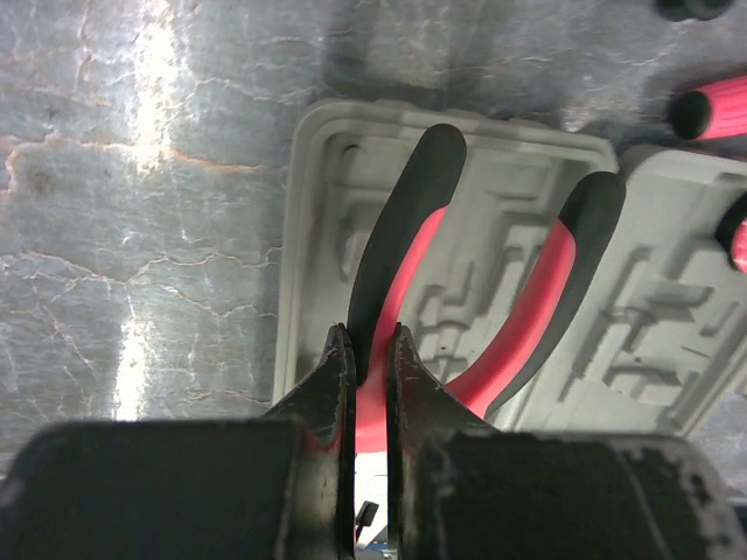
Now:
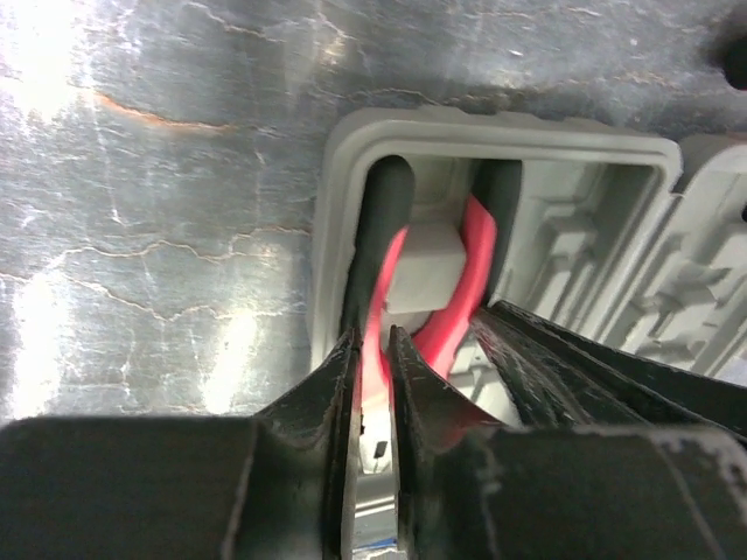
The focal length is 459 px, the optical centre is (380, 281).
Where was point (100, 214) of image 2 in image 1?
[173, 233]
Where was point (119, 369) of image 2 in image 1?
[186, 356]
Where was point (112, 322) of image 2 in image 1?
[181, 317]
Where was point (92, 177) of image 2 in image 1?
[168, 207]
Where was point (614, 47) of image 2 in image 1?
[569, 83]
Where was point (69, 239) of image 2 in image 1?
[152, 253]
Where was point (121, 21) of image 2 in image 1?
[187, 101]
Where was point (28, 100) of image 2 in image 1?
[129, 157]
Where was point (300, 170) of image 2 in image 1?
[315, 196]
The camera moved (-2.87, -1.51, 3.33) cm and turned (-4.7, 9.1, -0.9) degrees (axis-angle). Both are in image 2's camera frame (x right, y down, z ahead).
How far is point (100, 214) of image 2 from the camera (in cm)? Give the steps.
In image 1: (173, 233)
Lens distortion: small
Without the rotation = (173, 233) rotated by (4.7, -9.1, 0.9) degrees = (75, 184)
Shift in y = 184 − 214 = -30 px
Pixels from centre = 184 − 281 = -97 px
Depth = (focal length × move down − pixels from centre × move ahead) / shift = (459 × (-1.51) − (-97) × 3.33) / (-30) = (-693.09 − (-323.01)) / (-30) = -370.08 / (-30) = 12.3 cm
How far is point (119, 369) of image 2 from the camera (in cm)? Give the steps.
In image 1: (186, 356)
Lens distortion: small
Without the rotation = (186, 356) rotated by (4.7, -9.1, 0.9) degrees = (95, 319)
Shift in y = 319 − 369 = -50 px
Pixels from centre = 319 − 281 = 38 px
Depth = (focal length × move down − pixels from centre × move ahead) / shift = (459 × (-1.51) − 38 × 3.33) / (-50) = (-693.09 − 126.54) / (-50) = -819.63 / (-50) = 16.4 cm
